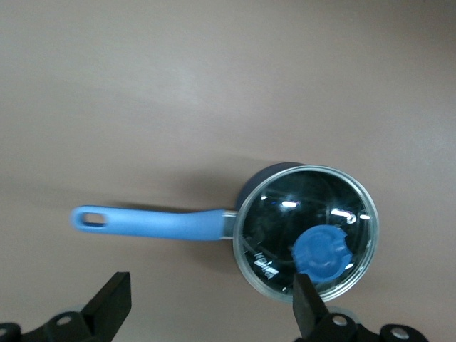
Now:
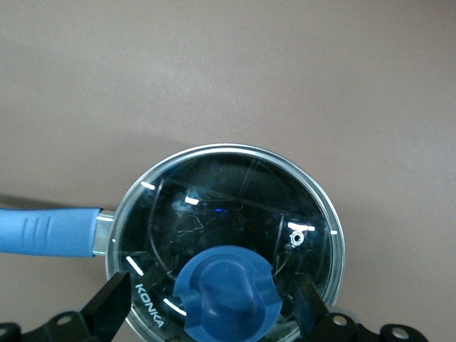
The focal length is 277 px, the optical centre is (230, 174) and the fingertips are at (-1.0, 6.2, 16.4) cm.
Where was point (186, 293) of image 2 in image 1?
[298, 253]
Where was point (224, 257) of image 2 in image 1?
[317, 231]
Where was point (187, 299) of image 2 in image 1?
[298, 256]
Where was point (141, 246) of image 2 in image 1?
[250, 232]
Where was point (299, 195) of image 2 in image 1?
[344, 193]
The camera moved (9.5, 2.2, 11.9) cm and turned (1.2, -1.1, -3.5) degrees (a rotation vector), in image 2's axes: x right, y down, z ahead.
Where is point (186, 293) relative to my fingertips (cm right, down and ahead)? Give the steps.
In image 1: (298, 253)
Lens distortion: small
Without the rotation = (298, 253) rotated by (-1.2, 1.1, 3.5) degrees = (299, 264)
Parallax in x = 299 - 186 = 113 px
Pixels from centre = 299 - 230 = 69 px
Depth = (focal length * move right - pixels from centre * move ahead) / parallax = (277 * 9.5 - 69 * 11.9) / 113 = (2631.5 - 821.1) / 113 = 1810.4 / 113 = 16.0 cm
Right of the camera = (x - centre x) * depth / focal length = (186 - 230) * 16.0 / 277 = -2.5 cm
Down from the camera = (y - centre y) * depth / focal length = (293 - 174) * 16.0 / 277 = 6.9 cm
Offset = (right, down, depth) - fingertips = (-2.5, 6.9, 16.0) - (-1.0, 6.2, 16.4) = (-1.5, 0.7, -0.4) cm
Between the fingers? yes
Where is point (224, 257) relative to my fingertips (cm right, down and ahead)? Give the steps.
In image 1: (317, 231)
Lens distortion: small
Without the rotation = (317, 231) rotated by (-1.2, 1.1, 3.5) degrees = (319, 243)
Parallax in x = 319 - 224 = 95 px
Pixels from centre = 319 - 230 = 89 px
Depth = (focal length * move right - pixels from centre * move ahead) / parallax = (277 * 9.5 - 89 * 11.9) / 95 = (2631.5 - 1059.1) / 95 = 1572.4 / 95 = 16.6 cm
Right of the camera = (x - centre x) * depth / focal length = (224 - 230) * 16.6 / 277 = -0.4 cm
Down from the camera = (y - centre y) * depth / focal length = (257 - 174) * 16.6 / 277 = 5.0 cm
Offset = (right, down, depth) - fingertips = (-0.4, 5.0, 16.6) - (-1.0, 6.2, 16.4) = (0.6, -1.2, 0.2) cm
Between the fingers? maybe
